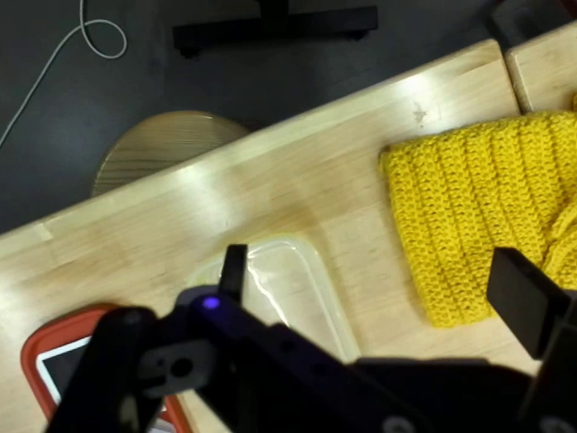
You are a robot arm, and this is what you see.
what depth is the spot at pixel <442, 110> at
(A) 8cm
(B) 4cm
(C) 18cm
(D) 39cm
D

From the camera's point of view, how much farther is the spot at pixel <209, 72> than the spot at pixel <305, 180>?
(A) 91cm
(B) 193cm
A

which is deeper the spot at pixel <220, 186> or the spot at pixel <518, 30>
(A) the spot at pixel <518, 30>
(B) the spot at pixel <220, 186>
A

